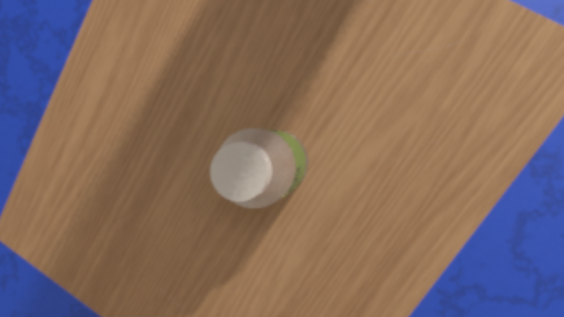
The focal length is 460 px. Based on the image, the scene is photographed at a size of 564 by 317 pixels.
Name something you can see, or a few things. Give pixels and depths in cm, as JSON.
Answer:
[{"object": "bottle", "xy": [254, 168], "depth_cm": 23.2}]

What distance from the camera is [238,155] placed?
0.766ft

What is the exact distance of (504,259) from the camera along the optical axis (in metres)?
0.32

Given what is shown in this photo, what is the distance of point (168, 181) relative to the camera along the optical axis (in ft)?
1.15

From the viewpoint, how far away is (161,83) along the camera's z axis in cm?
35.0

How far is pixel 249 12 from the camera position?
0.34m

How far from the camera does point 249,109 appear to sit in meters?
0.34

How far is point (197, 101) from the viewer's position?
34.6 centimetres
